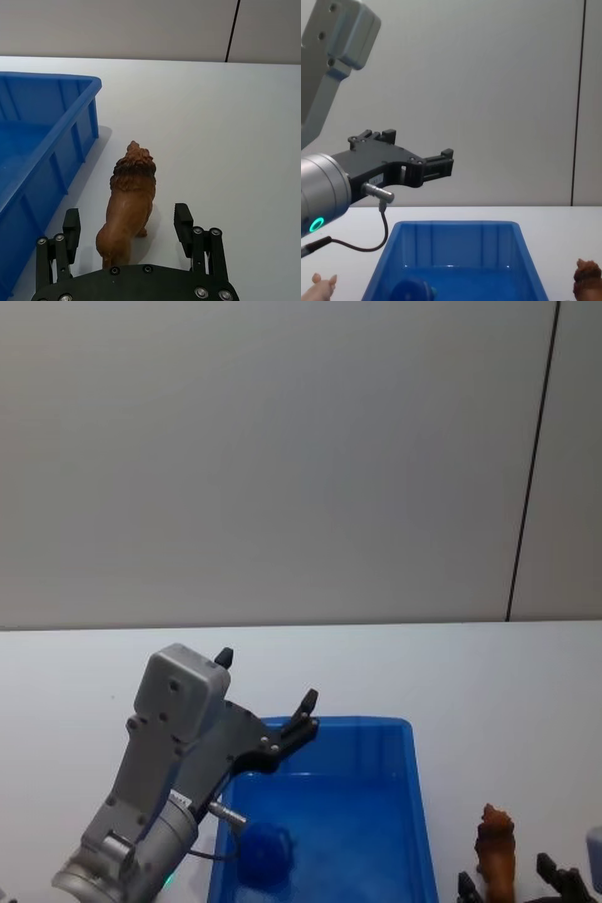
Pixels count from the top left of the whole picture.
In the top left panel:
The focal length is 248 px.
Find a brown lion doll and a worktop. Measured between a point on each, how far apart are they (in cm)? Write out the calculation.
Brown lion doll: pixel (130, 200), depth ≈ 16.8 cm
Worktop: pixel (221, 113), depth ≈ 34.3 cm
Offset in the image plane ≈ 16.0 cm
Depth offset = 34.3 - 16.8 = 17.5 cm
Distance = √(offset in the image plane² + depth offset²) = √(16.0² + 17.5²) = 23.7 cm
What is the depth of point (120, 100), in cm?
38.4
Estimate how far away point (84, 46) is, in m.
0.536
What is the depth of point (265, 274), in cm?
17.5
